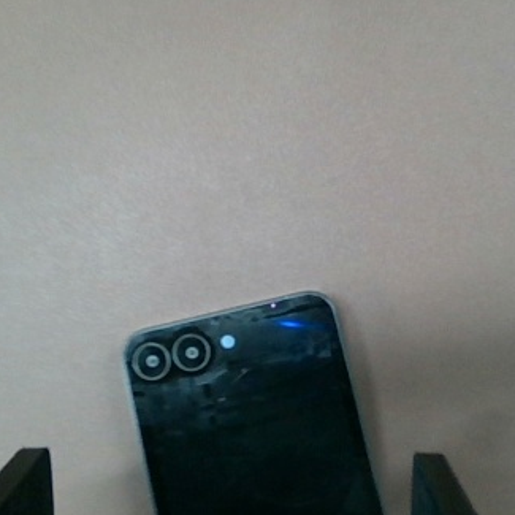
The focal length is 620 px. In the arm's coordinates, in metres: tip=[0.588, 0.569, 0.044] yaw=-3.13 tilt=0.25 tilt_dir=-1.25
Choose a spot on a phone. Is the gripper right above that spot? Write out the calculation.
Phone: pixel (244, 400)
Going straight down, the gripper lands at: (254, 437)
Offset right in the picture: about -0.003 m
Offset up in the picture: about 0.012 m
Picture right, in the arm's axes = (cos(yaw), sin(yaw)) = (cos(-3.13), sin(-3.13)) = (-1.000, -0.012)
Picture up, in the arm's axes = (-sin(yaw), cos(yaw)) = (0.012, -1.000)
Move = offset right * picture right + offset up * picture up = -0.003 * (-1.000, -0.012) + 0.012 * (0.012, -1.000) = (0.003, -0.012) m
Target = tip + move = (0.588, 0.569) + (0.003, -0.012) = (0.591, 0.557) m
Distance to move = sqrt(0.003^2 + (-0.012)^2) = 0.012 m
Lined up (within 0.02 m)? 0.012 < 0.02, so yes
